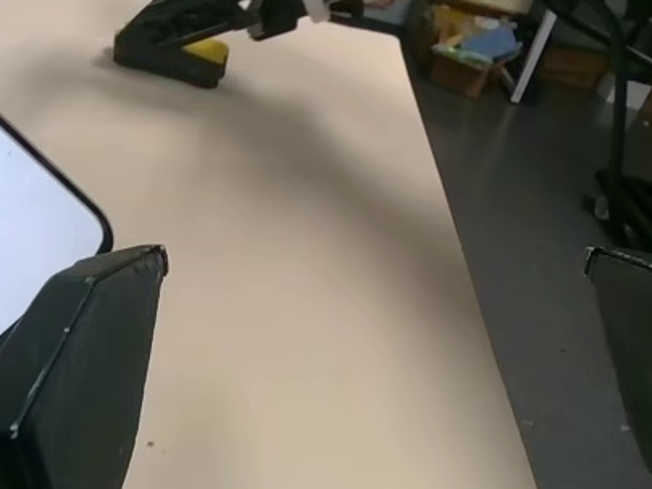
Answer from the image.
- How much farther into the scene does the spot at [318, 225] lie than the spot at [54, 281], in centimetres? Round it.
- 23 cm
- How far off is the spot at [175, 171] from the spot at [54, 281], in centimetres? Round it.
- 24 cm
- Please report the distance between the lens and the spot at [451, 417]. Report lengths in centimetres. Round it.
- 23 cm
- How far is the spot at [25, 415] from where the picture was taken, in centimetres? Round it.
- 6 cm
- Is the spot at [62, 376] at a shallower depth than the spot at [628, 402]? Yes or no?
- Yes
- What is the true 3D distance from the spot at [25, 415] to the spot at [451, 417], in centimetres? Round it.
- 19 cm
